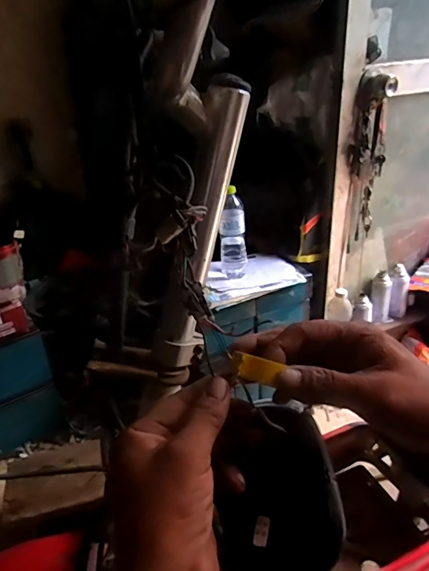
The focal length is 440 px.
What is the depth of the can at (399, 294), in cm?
132.4
